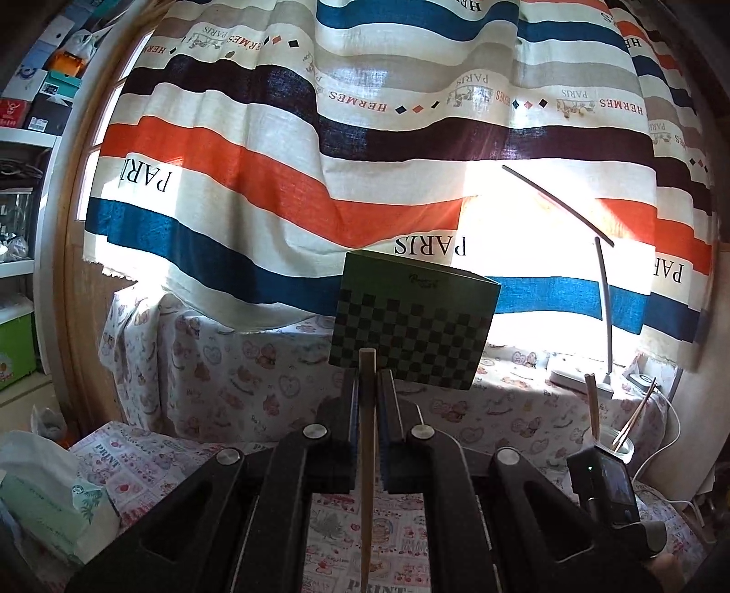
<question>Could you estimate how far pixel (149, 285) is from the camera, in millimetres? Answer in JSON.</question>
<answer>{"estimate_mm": 360}</answer>
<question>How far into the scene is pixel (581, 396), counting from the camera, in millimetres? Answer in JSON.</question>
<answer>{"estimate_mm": 316}</answer>
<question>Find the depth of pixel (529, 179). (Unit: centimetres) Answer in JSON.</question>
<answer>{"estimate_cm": 36.2}</answer>
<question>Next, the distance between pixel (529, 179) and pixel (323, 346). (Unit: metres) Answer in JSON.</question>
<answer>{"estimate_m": 0.410}</answer>
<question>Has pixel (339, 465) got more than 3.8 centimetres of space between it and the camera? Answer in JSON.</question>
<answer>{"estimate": true}</answer>
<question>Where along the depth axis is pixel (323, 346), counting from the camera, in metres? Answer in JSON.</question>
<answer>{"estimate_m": 0.358}</answer>
